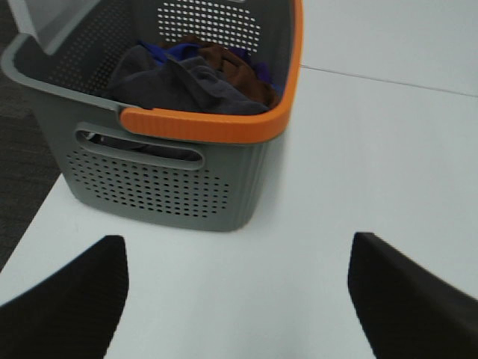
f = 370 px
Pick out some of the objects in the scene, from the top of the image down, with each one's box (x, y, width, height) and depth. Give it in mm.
gray plastic laundry basket: [1, 0, 300, 231], 384 mm
brown cloth: [160, 35, 120, 73], 558 mm
blue cloth: [138, 40, 62, 26], 562 mm
dark gray cloth: [102, 46, 167, 69], 444 mm

